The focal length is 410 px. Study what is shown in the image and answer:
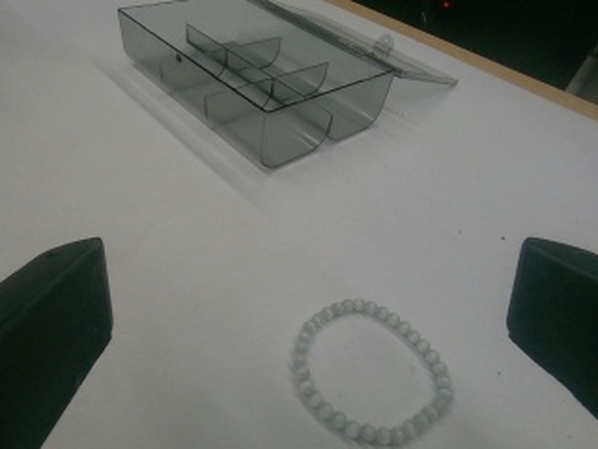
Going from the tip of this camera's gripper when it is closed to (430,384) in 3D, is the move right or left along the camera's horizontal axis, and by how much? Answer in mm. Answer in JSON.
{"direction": "right", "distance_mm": 57}

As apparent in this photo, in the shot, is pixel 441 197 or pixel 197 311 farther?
pixel 441 197

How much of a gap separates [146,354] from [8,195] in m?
0.128

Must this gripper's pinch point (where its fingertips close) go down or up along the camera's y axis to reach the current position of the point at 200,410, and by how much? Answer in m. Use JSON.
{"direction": "down", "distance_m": 0.064}

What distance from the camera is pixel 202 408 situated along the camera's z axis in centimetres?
15.1

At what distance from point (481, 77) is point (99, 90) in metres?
0.363

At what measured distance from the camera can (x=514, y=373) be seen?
189mm

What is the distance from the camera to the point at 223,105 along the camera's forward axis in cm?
25.4

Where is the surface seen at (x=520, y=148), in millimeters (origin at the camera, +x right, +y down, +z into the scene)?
(173, -60, 335)

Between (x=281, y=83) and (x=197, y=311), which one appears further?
(x=281, y=83)

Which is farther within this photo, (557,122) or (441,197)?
(557,122)

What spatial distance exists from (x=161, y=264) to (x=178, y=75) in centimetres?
15.2

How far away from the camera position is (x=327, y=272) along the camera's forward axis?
0.693 ft

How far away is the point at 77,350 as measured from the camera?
7.1 centimetres

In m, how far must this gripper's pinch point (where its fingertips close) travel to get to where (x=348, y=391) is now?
0.085

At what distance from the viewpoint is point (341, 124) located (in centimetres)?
28.7

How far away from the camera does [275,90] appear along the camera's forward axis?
307 millimetres

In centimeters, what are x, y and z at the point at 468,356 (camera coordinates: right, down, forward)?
(7.6, 6.0, 19.1)

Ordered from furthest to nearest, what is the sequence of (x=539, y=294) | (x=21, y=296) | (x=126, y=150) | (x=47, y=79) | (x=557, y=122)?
(x=557, y=122), (x=47, y=79), (x=126, y=150), (x=539, y=294), (x=21, y=296)

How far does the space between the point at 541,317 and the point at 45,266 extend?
9.6 cm

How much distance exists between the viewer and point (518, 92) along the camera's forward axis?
16.34 inches

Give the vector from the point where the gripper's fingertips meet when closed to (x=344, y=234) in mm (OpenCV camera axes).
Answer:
(27, -1, 120)

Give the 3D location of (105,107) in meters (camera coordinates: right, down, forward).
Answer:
(-0.142, -0.086, 0.286)

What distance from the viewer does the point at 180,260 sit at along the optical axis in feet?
0.653

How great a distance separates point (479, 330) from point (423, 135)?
173mm

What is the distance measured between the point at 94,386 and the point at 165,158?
15.0cm

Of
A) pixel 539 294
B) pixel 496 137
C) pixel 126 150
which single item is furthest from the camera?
pixel 496 137
